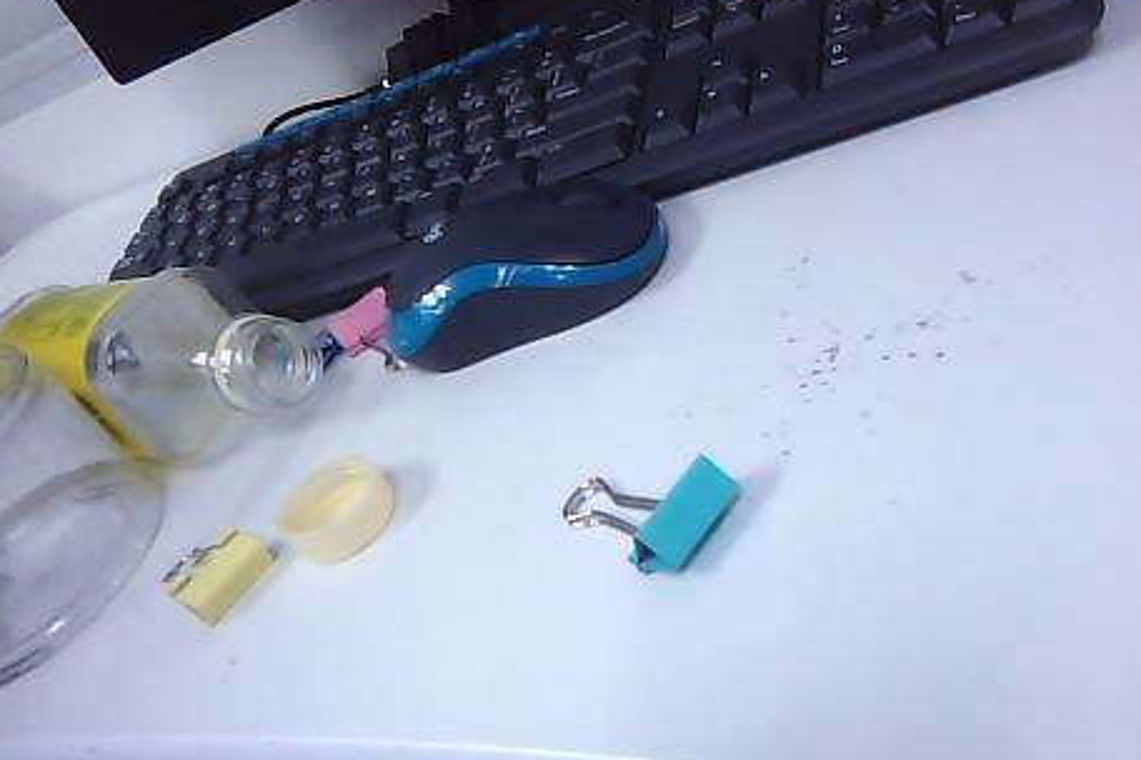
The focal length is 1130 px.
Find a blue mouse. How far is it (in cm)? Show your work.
Position in the image: (529, 266)
Endpoints: (392, 313), (660, 215)
Apparent span = √((660 − 392)² + (313 − 215)²) = 285 px
Real span ≈ 9.0 cm
Distance from the camera = focal length × real span / apparent span = 1130 × 9.0 / 285 = 35.7 cm
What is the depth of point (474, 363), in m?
0.37
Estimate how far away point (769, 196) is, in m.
0.36
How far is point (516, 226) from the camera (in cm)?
35.3
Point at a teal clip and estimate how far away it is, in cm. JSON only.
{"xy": [701, 498], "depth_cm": 24.9}
